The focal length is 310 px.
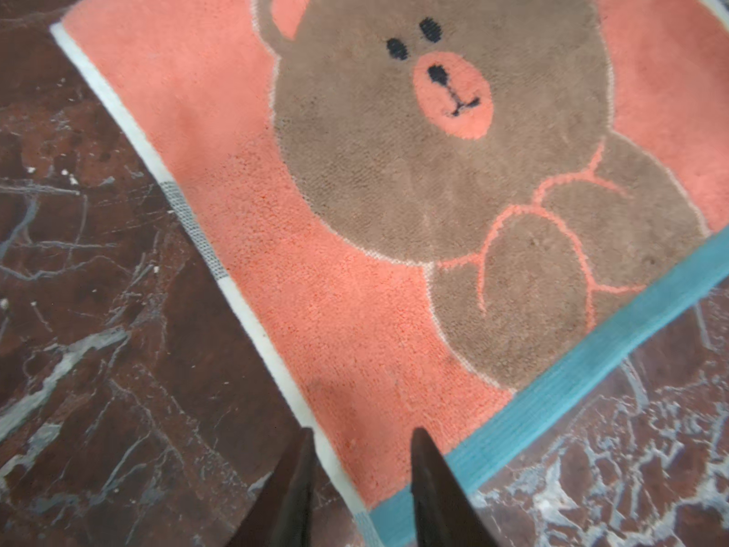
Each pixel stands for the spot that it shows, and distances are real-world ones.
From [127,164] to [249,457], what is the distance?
13.7cm

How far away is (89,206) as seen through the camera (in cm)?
14.1

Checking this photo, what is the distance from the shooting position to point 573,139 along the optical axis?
143 mm

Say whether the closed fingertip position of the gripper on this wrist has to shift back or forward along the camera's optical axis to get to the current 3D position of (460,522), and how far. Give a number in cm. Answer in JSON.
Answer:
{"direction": "back", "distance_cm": 3.3}

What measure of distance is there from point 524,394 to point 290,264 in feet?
0.378

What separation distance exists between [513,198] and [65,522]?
0.232 meters

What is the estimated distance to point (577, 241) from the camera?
0.135 metres

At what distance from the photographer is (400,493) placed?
13.1 centimetres

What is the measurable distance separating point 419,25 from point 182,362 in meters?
0.180

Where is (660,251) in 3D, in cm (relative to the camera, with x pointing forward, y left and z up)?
(13.8, -13.3, 0.9)

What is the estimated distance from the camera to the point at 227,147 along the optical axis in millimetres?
142

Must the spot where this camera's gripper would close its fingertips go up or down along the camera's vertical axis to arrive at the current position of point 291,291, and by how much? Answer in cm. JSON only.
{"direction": "up", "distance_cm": 4.3}

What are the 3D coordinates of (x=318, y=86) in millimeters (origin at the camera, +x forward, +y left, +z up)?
(144, 22, 82)

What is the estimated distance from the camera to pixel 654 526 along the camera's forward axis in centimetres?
13.2

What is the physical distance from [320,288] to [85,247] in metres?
0.110

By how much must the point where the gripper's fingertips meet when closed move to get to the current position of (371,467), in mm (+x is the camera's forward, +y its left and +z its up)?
(38, -4, -27)

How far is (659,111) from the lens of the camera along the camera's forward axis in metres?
0.144

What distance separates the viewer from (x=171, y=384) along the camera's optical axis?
0.443ft

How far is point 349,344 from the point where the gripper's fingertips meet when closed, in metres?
0.046

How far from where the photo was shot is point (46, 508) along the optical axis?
0.130 meters

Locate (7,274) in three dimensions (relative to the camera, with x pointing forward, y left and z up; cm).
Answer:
(13.9, 16.1, 0.0)
